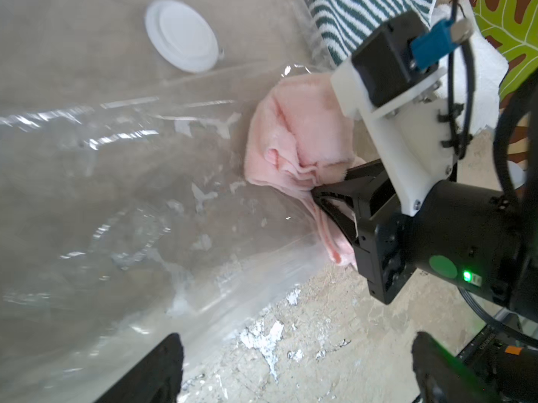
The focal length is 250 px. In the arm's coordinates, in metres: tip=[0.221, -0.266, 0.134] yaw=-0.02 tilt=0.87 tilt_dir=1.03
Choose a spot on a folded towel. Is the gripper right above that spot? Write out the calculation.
Folded towel: at (294, 138)
Where the gripper would land: (220, 310)
Gap right in the image ~ 0.036 m
Gap up in the image ~ 0.127 m
Image right, in the arm's axes = (cos(yaw), sin(yaw)) = (cos(-0.02), sin(-0.02)) = (1.000, -0.020)
Image up, in the arm's axes = (-sin(yaw), cos(yaw)) = (0.020, 1.000)
Move = gap right * image right + gap up * image up = 0.036 * (1.000, -0.020) + 0.127 * (0.020, 1.000) = (0.039, 0.126) m
New position = tip + move = (0.221, -0.266) + (0.039, 0.126) = (0.260, -0.140) m
Length of the move = sqrt(0.039**2 + 0.126**2) = 0.132 m
Lined up (within 0.02 m)? 0.132 >= 0.02, so no
